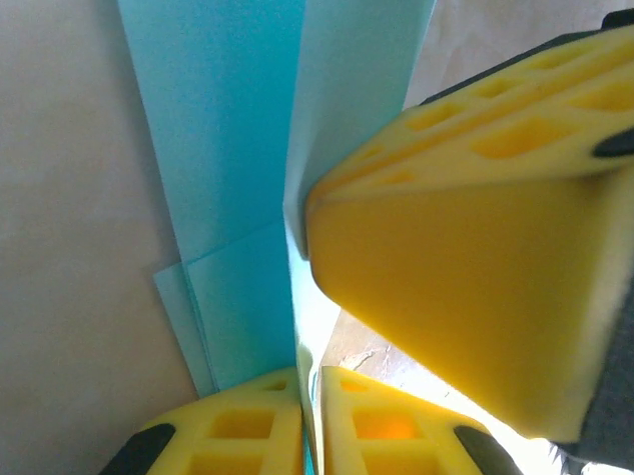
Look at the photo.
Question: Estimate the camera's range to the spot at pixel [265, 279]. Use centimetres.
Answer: Around 8.3 cm.

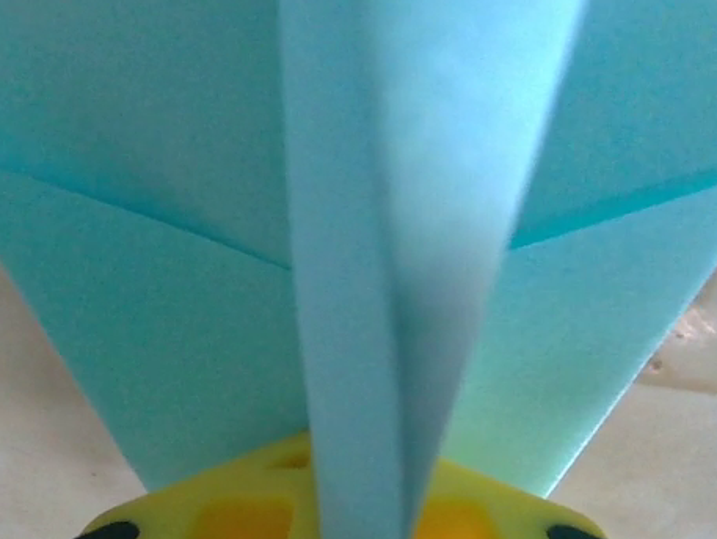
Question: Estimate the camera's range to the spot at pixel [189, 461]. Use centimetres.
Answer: Around 9.3 cm.

